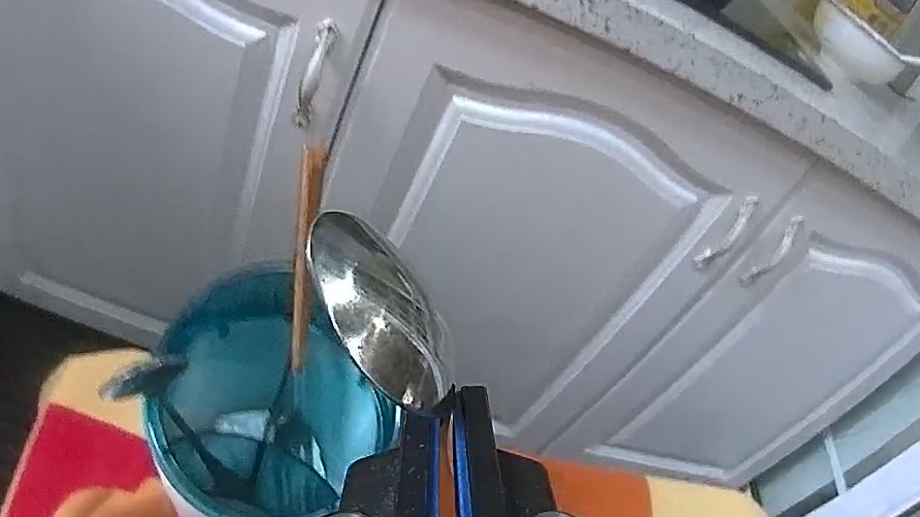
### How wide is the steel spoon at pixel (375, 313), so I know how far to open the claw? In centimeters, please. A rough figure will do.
My estimate is 2 centimeters.

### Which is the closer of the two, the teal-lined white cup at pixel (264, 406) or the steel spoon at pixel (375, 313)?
The steel spoon is nearer.

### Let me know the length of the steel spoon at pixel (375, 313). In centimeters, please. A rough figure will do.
Probably 4 centimeters.

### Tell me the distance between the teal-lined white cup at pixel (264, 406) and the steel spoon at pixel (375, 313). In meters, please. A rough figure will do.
Approximately 0.22 meters.

